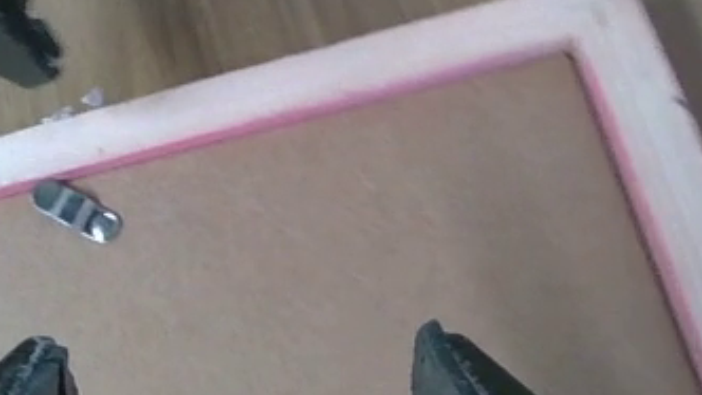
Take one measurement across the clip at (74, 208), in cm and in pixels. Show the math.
Actual size ≈ 2.4 cm
Edges: (35, 186), (117, 233)
Size in the image = √((117 − 35)² + (233 − 186)²) = 95 px
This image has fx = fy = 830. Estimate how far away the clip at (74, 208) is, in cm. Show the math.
Distance = focal length × actual size / size in the image = 830 × 2.4 / 95 = 21.0 cm
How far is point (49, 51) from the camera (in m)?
0.175
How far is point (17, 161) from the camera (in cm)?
20.8
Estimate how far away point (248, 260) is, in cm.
19.4
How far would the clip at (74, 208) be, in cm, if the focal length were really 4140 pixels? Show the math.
Distance = focal length × actual size / size in the image = 4140 × 2.4 / 95 = 104.6 cm
